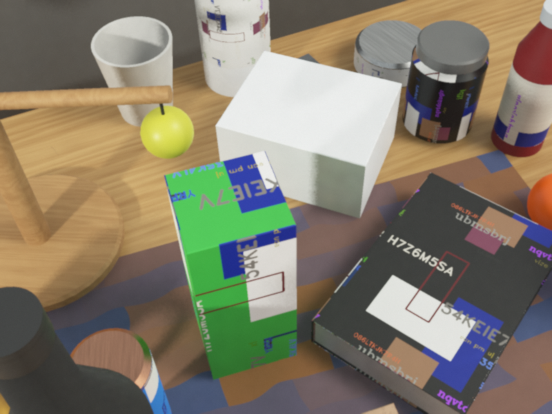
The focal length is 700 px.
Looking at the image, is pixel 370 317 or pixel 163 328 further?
pixel 163 328

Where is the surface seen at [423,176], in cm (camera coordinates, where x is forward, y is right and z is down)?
(69.4, 14.6, -3.0)

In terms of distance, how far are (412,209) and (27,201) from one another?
0.34 metres

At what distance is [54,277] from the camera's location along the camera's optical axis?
0.61m

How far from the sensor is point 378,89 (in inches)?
26.26

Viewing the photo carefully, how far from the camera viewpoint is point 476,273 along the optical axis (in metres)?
0.58

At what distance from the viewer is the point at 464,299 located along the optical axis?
564 millimetres

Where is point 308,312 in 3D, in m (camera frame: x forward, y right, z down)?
(0.600, 0.028, 0.090)

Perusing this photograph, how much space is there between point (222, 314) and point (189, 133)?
136 millimetres

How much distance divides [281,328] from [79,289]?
0.19 meters

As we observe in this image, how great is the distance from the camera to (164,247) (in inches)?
25.50

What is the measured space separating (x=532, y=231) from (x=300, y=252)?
20.4 centimetres

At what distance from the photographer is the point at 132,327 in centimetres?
59.5

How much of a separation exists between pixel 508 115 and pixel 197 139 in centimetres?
31.4

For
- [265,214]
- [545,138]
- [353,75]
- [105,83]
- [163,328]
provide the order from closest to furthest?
[265,214] → [163,328] → [353,75] → [545,138] → [105,83]

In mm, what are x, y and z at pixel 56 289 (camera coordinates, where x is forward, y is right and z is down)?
(605, -190, 71)

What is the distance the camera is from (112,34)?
722 millimetres

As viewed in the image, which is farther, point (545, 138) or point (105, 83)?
point (105, 83)

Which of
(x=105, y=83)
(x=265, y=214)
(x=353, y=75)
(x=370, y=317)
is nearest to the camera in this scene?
(x=265, y=214)

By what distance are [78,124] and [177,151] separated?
0.917 feet

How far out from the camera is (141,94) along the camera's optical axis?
0.49 m

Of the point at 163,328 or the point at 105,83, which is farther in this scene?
the point at 105,83

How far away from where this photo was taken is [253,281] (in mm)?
472
